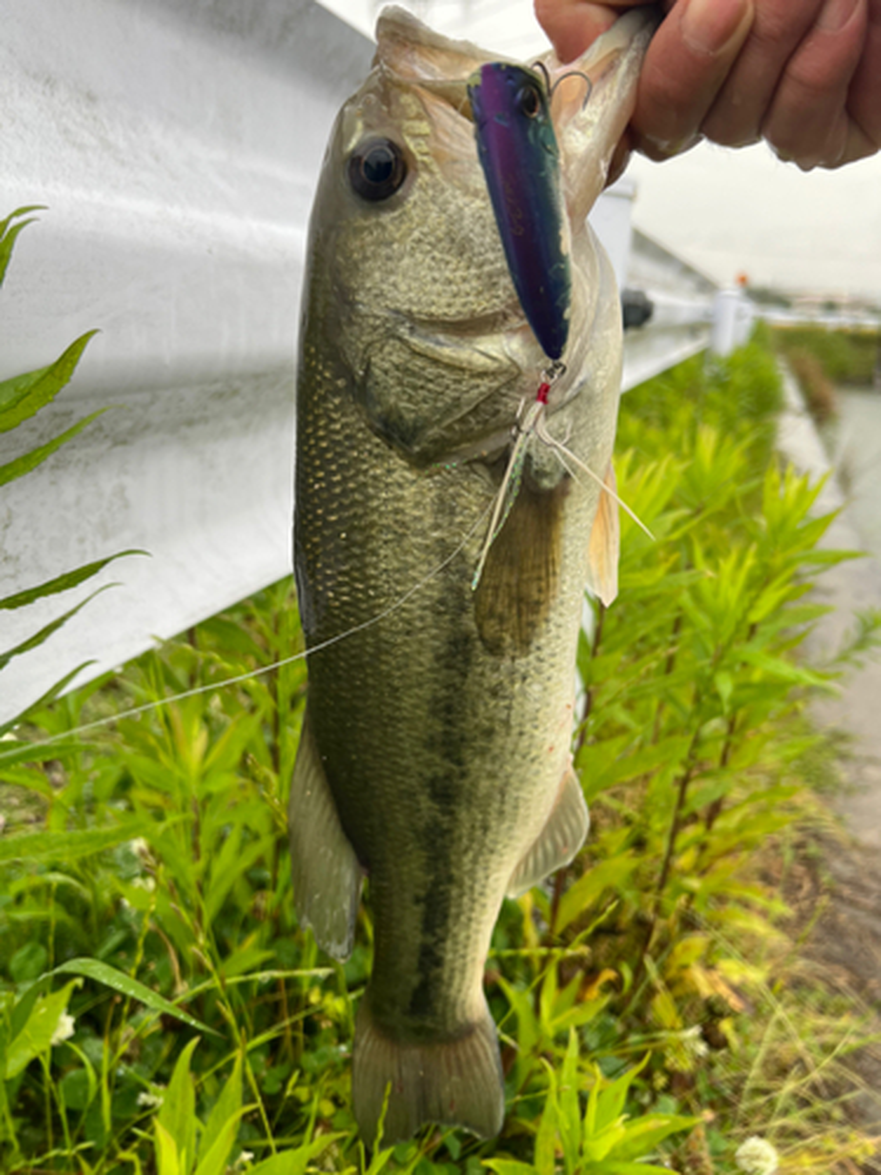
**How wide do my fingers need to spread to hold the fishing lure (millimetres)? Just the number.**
17

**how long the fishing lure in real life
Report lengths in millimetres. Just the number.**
75

